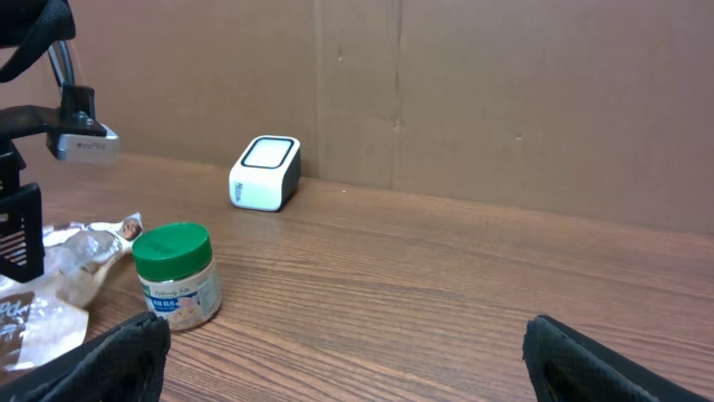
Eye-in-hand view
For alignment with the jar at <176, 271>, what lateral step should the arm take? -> Just about 6.1 in left.
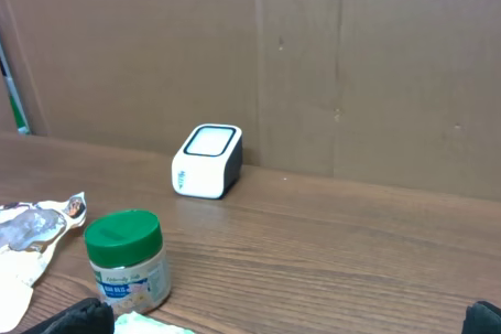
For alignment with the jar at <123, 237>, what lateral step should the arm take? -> Just about 6.1 in left.
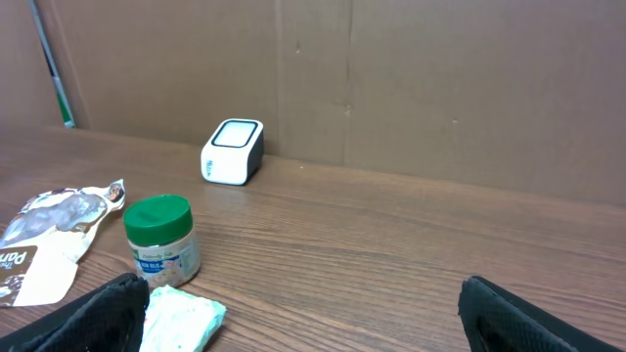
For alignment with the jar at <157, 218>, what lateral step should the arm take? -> Just about 6.1 in left.
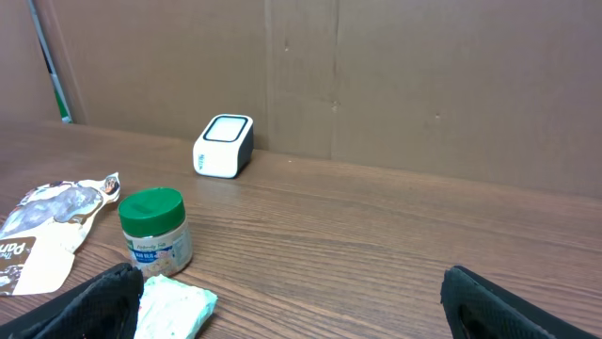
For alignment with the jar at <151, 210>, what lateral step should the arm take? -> Just about 6.1 in left.
